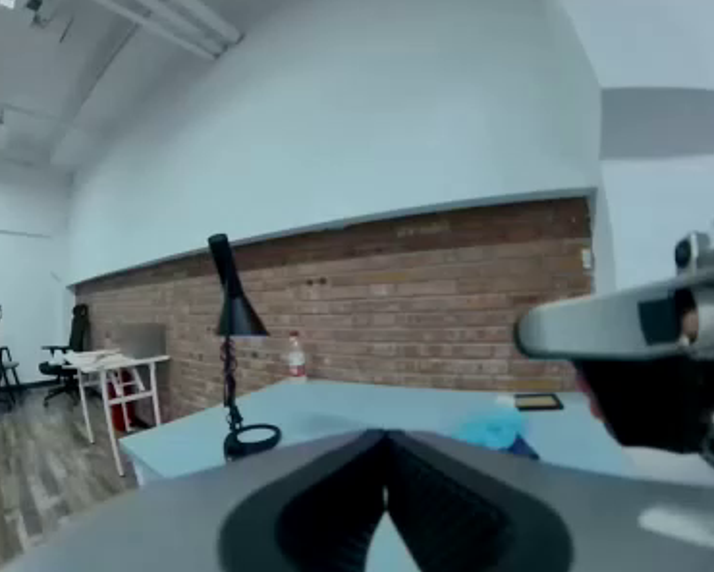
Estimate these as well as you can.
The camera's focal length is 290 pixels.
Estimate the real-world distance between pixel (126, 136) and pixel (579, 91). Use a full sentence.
The 3D distance between pixel (126, 136) and pixel (579, 91) comes to 338.2 centimetres.
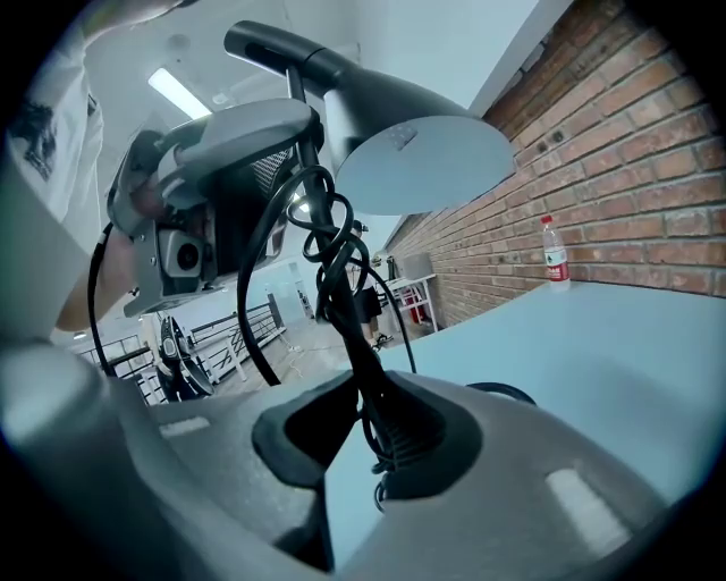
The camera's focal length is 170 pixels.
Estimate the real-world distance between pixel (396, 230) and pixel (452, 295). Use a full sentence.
The 3D distance between pixel (396, 230) and pixel (452, 295) comes to 150.4 centimetres.
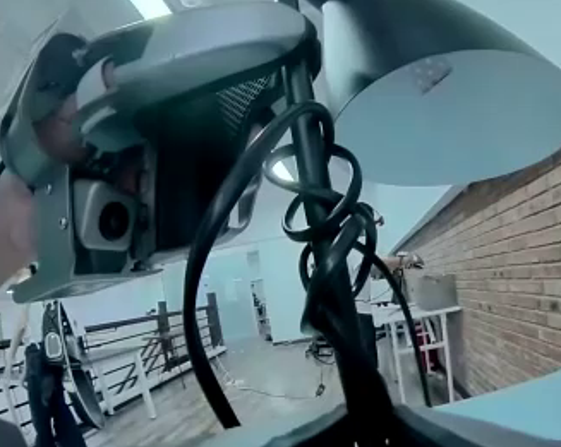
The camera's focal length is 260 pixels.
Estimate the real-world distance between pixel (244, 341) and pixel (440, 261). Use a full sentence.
The 3D distance between pixel (244, 341) and pixel (440, 261) comes to 436.4 centimetres.
